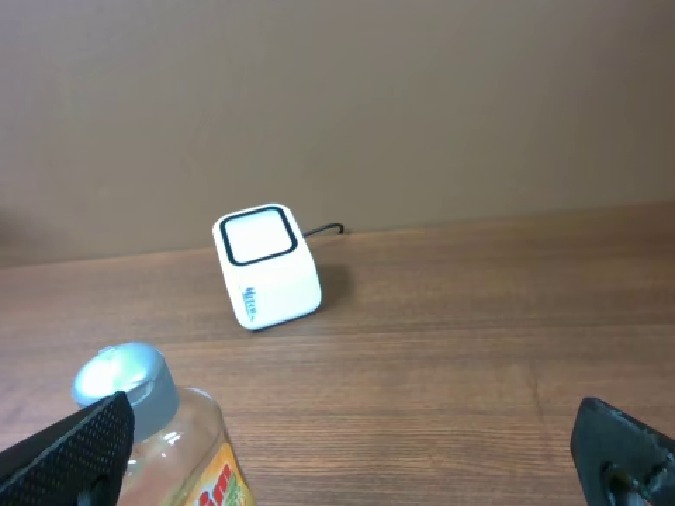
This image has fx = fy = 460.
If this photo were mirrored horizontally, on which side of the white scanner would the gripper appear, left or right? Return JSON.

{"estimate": "left"}

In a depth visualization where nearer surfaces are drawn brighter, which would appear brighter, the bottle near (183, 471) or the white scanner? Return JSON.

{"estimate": "the bottle"}

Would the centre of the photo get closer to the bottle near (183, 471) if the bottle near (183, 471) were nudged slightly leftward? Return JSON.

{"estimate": "no"}

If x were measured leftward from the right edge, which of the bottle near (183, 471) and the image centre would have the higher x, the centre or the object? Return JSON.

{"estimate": "the object"}

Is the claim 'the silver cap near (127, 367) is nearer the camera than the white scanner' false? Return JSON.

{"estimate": "no"}

